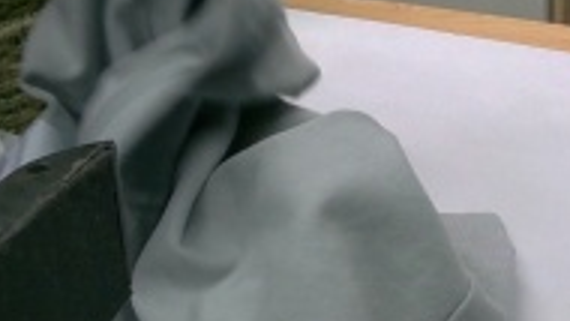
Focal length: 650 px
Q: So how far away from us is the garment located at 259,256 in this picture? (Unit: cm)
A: That's 19.3 centimeters.
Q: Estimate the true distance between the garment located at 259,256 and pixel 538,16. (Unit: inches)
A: Just about 57.8 inches.
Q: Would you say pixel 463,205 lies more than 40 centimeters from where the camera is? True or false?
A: False
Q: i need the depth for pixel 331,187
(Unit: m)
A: Its depth is about 0.190 meters.
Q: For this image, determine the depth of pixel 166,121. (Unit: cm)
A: Pixel 166,121 sits about 20.7 centimeters away.
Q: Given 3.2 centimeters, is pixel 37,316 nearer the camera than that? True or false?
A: False
